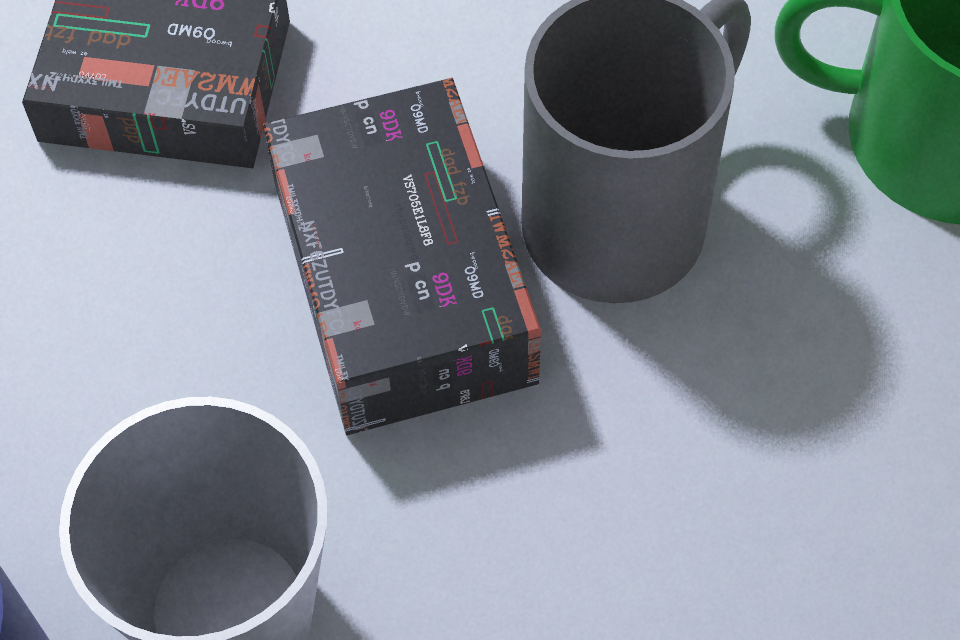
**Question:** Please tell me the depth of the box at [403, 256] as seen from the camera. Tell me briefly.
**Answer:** The camera is separated from the box at [403, 256] by 0.670 m.

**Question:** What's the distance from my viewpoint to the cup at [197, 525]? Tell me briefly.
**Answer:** In this image, the depth of the cup at [197, 525] is roughly 0.650 m.

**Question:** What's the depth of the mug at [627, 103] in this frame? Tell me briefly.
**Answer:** The distance between the lens and the mug at [627, 103] is 0.713 m.

